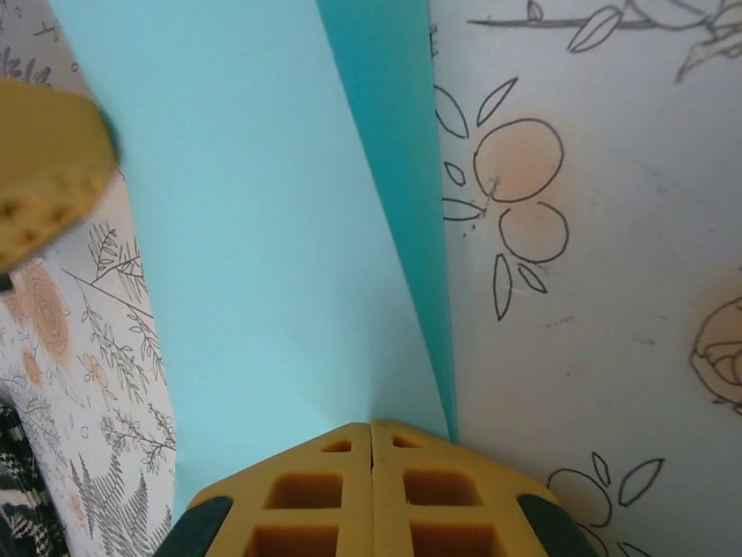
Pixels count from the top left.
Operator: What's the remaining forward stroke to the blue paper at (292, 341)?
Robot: 1.3 cm
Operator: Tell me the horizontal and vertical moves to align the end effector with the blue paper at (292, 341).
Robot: Left by 1.8 cm / up by 1.6 cm
